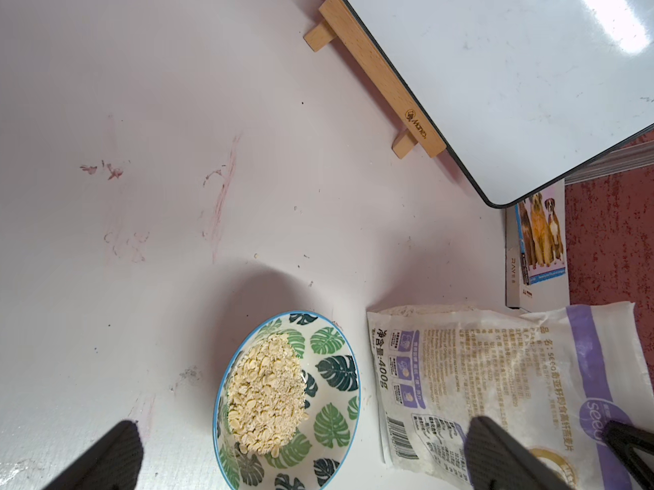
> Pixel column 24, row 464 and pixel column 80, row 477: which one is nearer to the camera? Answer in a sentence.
The nearer one is pixel column 80, row 477.
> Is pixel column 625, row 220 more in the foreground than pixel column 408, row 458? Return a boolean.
False
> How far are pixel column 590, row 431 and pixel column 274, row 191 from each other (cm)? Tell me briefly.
About 28.7 centimetres apart.
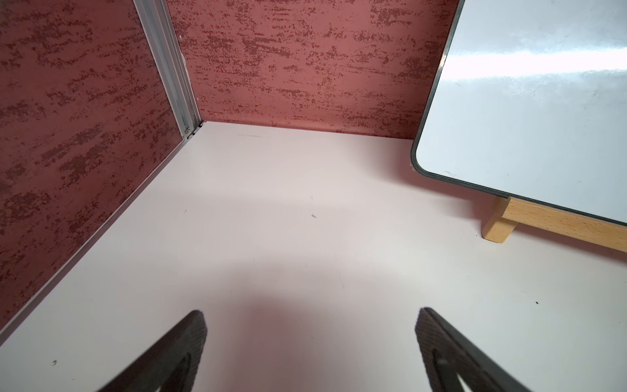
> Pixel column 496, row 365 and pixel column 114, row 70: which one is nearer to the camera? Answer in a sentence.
The nearer one is pixel column 496, row 365.
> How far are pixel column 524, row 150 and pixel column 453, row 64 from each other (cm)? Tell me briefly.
About 10.5 centimetres apart.
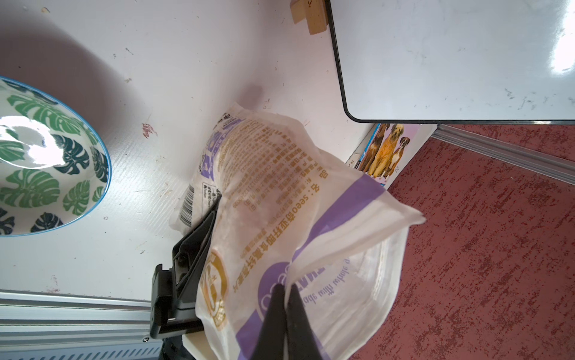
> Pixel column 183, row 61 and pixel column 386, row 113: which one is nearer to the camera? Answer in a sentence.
The nearer one is pixel column 183, row 61.
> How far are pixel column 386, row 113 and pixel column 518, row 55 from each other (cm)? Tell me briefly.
About 12.2 centimetres apart.
